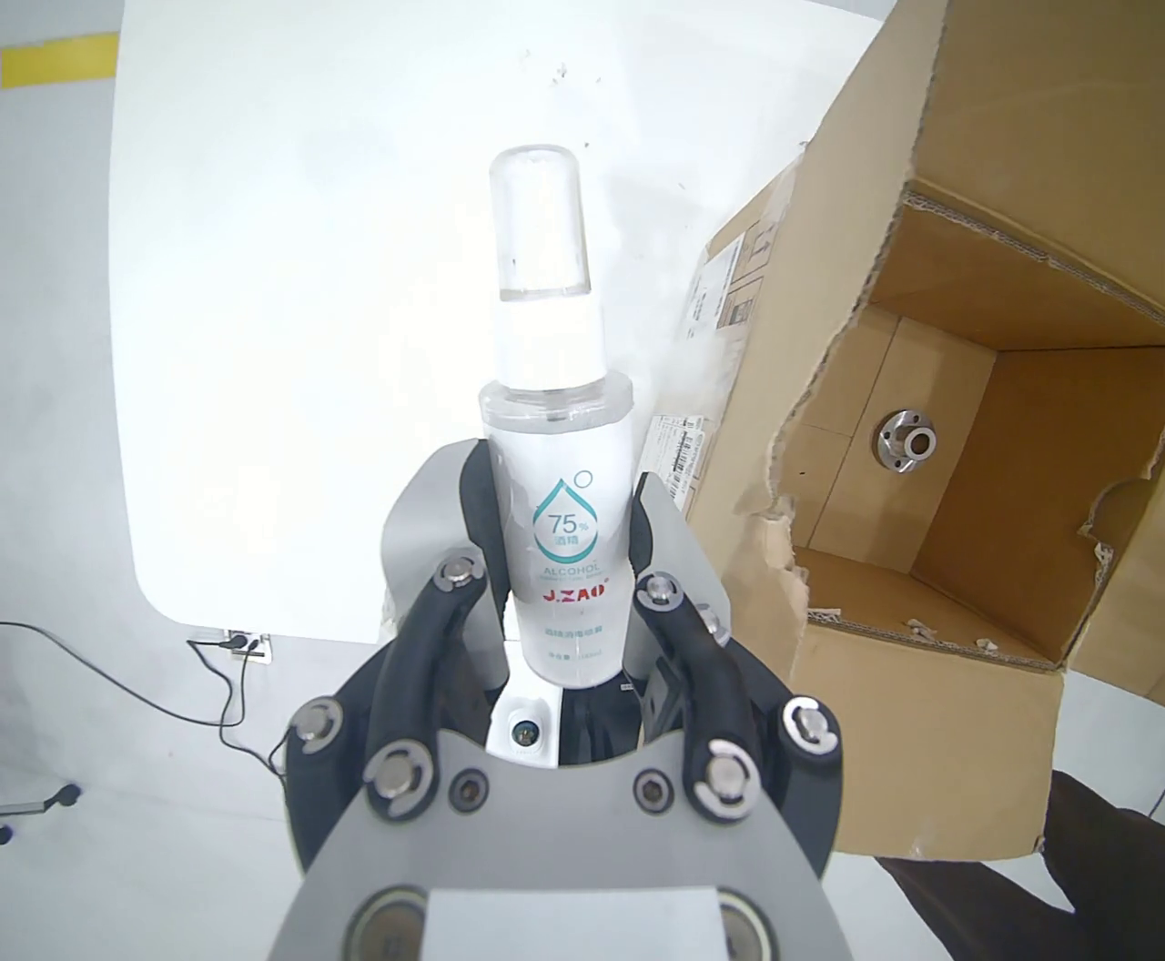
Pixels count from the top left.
[request] check: width of the bottle < 92mm? Return JSON.
[reply] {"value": true}
[request] How long is the bottle in reality, in mm? Return JSON.
[reply] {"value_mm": 141}
[request] Okay, the cardboard box versus the bottle: which one's closer to the camera? Return JSON.
[reply] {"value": "bottle"}
